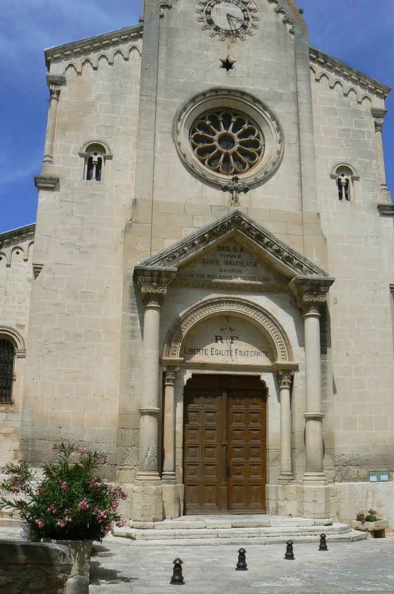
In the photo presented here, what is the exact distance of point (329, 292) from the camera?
17828mm

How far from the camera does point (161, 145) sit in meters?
17.9

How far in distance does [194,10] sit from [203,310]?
9769mm

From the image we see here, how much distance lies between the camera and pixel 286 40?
19.6 m

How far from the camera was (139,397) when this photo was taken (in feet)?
52.0

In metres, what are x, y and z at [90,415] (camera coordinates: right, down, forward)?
(-2.79, 3.09, 15.88)

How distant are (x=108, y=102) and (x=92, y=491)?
39.7ft

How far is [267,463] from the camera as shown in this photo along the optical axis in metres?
16.4

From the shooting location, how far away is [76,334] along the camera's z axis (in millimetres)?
16297

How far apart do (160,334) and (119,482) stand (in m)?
3.91

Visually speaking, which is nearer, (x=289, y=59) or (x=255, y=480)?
(x=255, y=480)

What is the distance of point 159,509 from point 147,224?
753cm

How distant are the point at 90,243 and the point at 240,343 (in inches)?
199

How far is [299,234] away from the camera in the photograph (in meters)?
17.9

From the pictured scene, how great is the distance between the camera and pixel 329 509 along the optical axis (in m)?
15.6

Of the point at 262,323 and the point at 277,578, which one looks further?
the point at 262,323

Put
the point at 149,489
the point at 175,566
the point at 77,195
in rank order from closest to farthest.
the point at 175,566 < the point at 149,489 < the point at 77,195

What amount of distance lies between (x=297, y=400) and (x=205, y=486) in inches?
132

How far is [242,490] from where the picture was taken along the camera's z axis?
16359mm

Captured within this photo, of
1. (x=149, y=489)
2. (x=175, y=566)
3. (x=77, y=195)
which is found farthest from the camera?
(x=77, y=195)

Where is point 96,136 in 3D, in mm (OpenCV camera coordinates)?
(-2946, -4694, 17828)

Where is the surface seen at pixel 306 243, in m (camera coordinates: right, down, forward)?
(3.21, -1.55, 17.80)

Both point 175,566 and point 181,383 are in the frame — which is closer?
point 175,566
